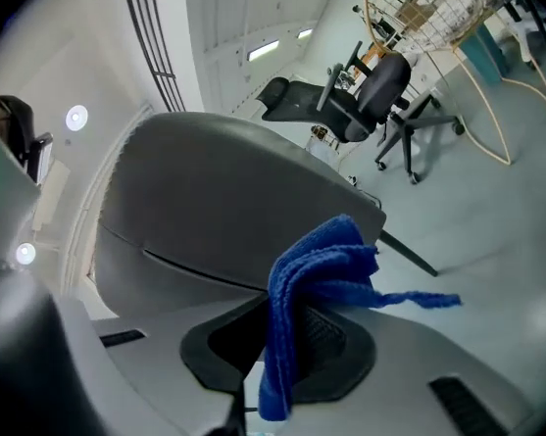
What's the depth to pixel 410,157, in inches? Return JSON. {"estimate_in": 23.9}
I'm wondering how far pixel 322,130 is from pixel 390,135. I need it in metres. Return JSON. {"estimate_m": 3.652}
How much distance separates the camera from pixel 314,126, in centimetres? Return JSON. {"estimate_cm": 404.8}
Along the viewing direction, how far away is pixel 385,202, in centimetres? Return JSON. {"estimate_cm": 81.0}
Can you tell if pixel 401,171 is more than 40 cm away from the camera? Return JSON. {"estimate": true}
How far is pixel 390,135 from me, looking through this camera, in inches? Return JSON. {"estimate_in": 30.7}
